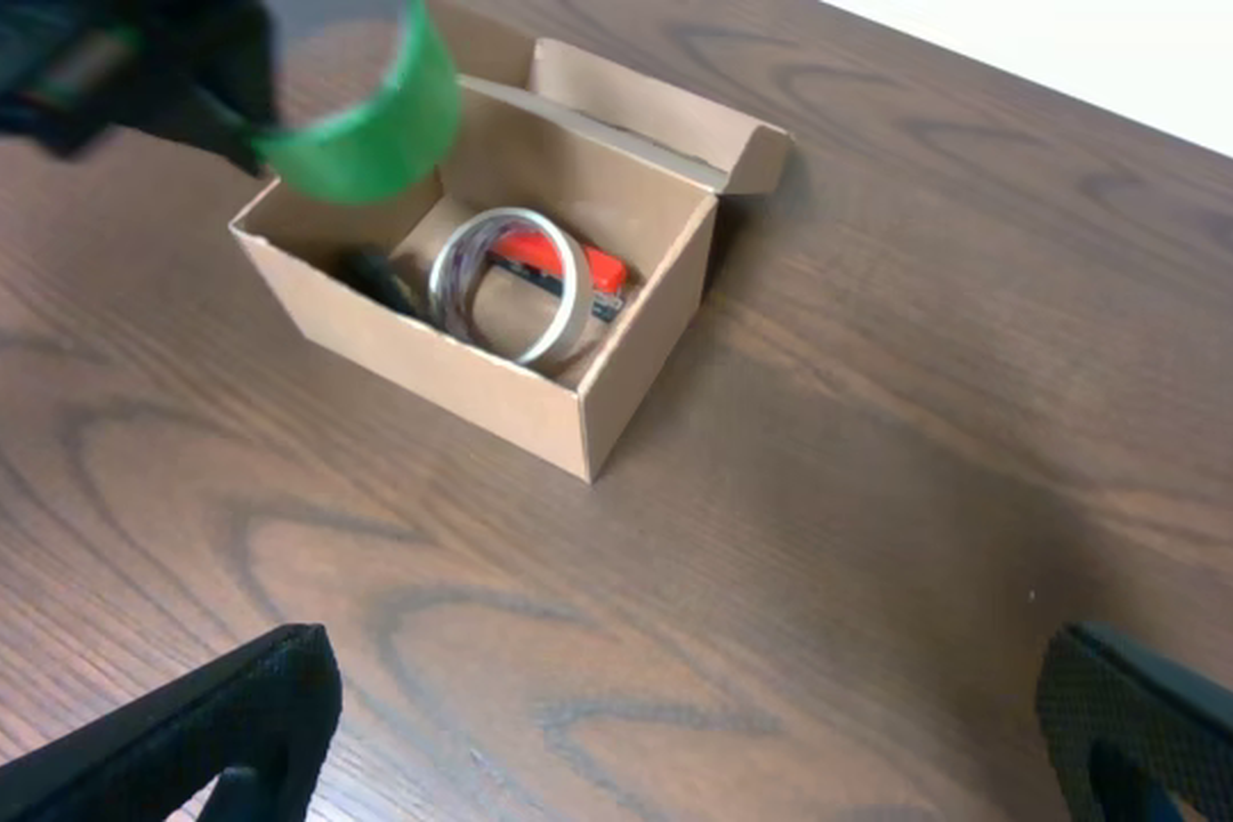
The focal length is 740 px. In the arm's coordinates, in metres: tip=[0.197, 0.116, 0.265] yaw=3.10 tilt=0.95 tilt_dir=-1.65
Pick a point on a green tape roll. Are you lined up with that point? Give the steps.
Green tape roll: pixel (361, 151)
Spot straight below the gripper: (646, 785)
Offset right in the image ≈ -0.115 m
Offset up in the image ≈ 0.200 m
Image right, in the arm's axes = (cos(yaw), sin(yaw)) = (cos(3.10), sin(3.10)) = (-0.999, 0.042)
Image up, in the arm's axes = (-sin(yaw), cos(yaw)) = (-0.042, -0.999)
Move = offset right · image right + offset up · image up = -0.115 · (-0.999, 0.042) + 0.200 · (-0.042, -0.999) = (0.106, -0.205) m
Goal = tip + move = (0.197, 0.116) + (0.106, -0.205) = (0.303, -0.089) m
Distance to move = √(0.106² + (-0.205)²) = 0.231 m
Lined up (within 0.02 m)? 0.231 ≥ 0.02, so no
